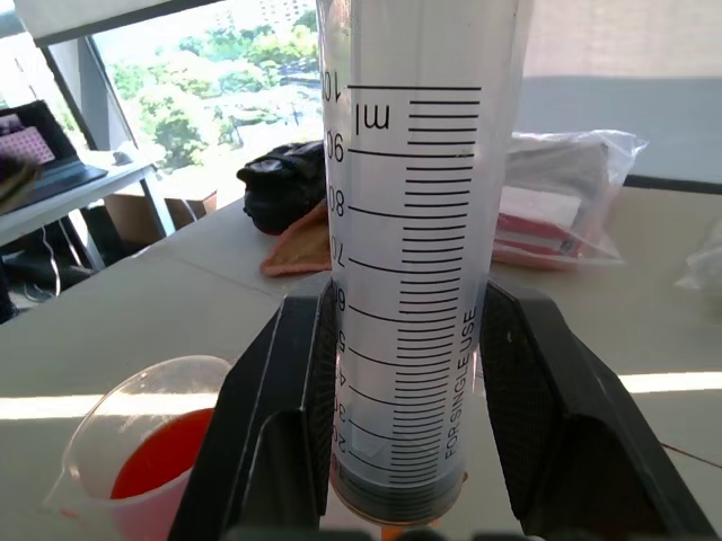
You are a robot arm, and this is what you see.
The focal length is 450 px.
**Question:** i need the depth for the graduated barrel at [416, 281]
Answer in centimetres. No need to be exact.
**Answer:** 8

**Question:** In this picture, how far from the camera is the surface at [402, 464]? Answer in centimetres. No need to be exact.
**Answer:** 10

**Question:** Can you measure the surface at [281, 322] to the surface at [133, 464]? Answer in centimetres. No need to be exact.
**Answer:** 25

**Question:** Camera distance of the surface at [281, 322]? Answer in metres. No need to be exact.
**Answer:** 0.07

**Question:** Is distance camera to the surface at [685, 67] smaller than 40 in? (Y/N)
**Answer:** Y

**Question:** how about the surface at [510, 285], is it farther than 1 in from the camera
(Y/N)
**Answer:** Y

